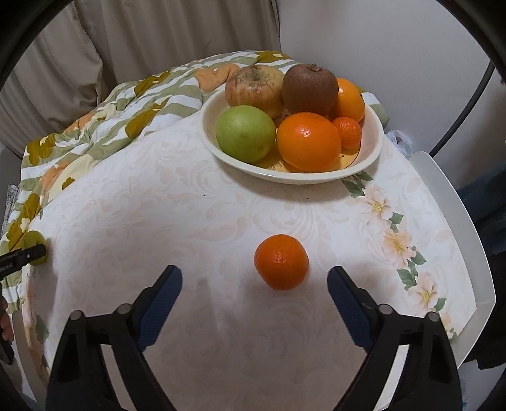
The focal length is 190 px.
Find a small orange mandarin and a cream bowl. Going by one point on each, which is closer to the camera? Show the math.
Small orange mandarin: pixel (281, 261), depth ≈ 11.3 cm
Cream bowl: pixel (372, 142), depth ≈ 15.8 cm
Depths: 11.3 < 15.8
Answer: small orange mandarin
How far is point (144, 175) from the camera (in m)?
0.20
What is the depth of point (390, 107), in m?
0.52
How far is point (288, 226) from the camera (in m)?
0.16
